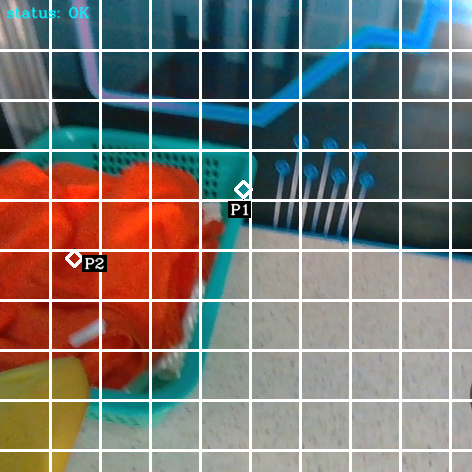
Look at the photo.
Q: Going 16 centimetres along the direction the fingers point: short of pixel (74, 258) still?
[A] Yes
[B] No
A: A
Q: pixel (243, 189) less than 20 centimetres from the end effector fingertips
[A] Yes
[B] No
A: B
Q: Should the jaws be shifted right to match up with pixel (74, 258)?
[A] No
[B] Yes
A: A
